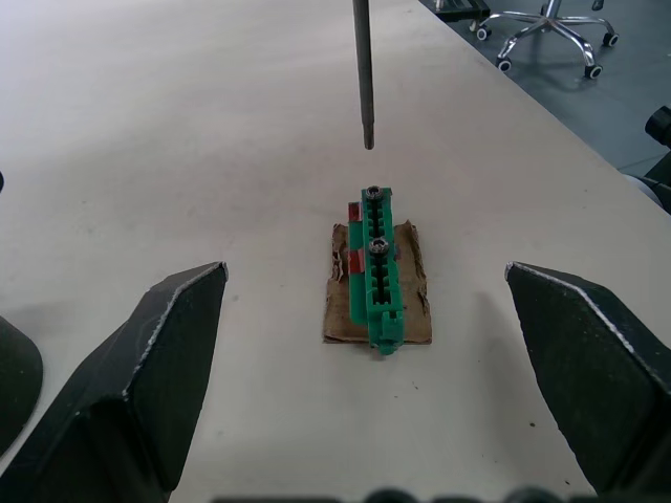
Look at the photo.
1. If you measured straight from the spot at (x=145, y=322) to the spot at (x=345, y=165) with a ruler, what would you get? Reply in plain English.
The 3D distance between the spot at (x=145, y=322) and the spot at (x=345, y=165) comes to 104mm.
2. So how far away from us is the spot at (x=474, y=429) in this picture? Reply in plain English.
The scene depth at the spot at (x=474, y=429) is 91mm.
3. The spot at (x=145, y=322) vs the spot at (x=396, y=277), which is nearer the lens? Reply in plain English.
Of the two, the spot at (x=145, y=322) and the spot at (x=396, y=277), the one nearest the camera is the spot at (x=145, y=322).
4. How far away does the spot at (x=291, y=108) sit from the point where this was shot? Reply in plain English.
The spot at (x=291, y=108) sits 187mm from the camera.
